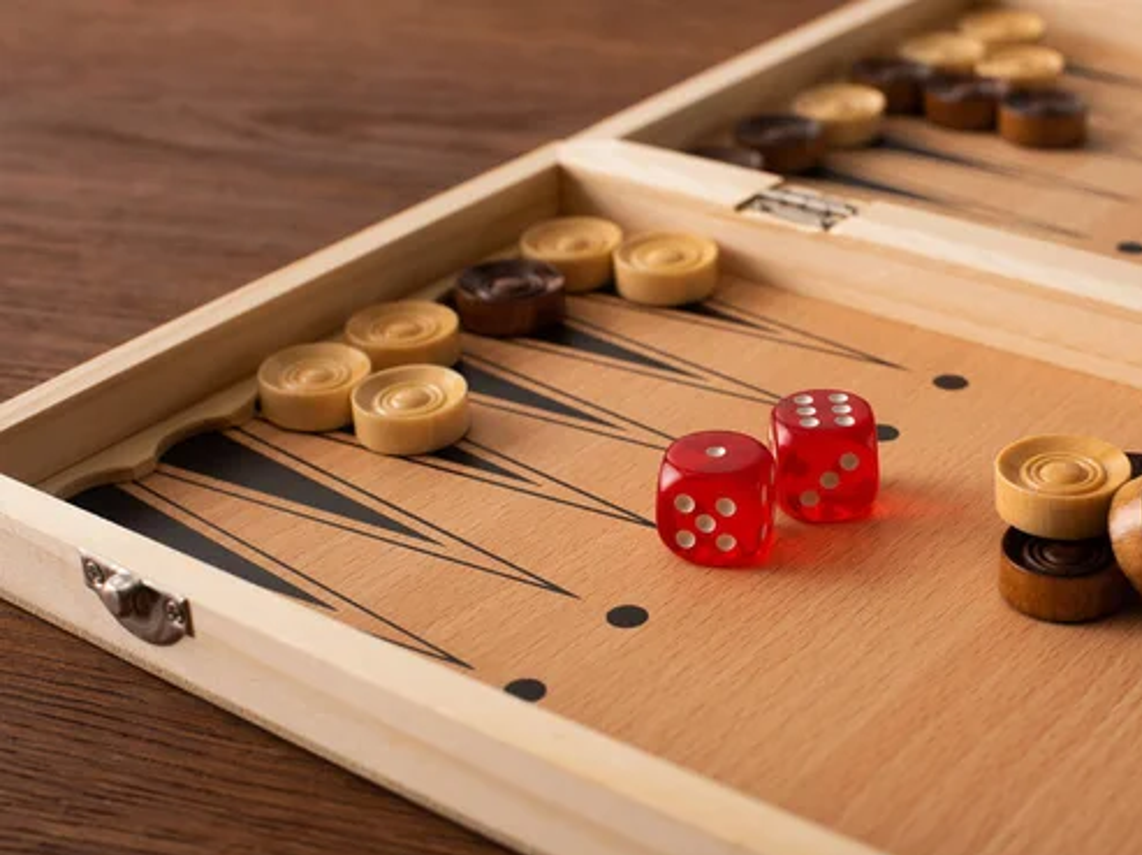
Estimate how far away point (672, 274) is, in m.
0.65
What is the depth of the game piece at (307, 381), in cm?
61.1
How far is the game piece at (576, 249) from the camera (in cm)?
66.3
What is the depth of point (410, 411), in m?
0.60
